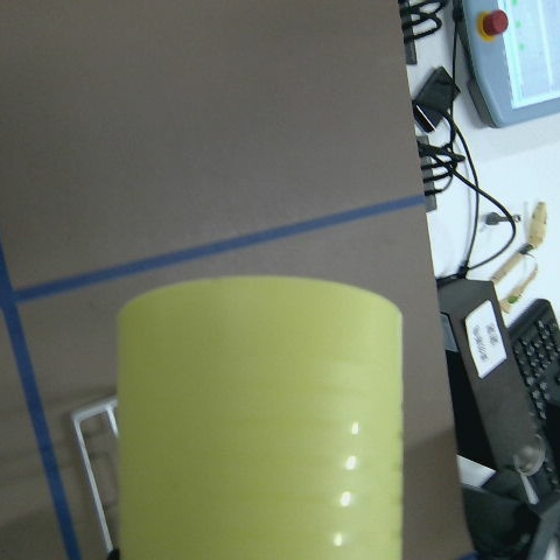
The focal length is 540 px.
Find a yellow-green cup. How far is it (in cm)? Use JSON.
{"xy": [260, 382], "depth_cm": 12.9}
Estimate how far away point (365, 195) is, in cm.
50.4
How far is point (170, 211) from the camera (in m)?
0.424
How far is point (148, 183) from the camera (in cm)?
41.5
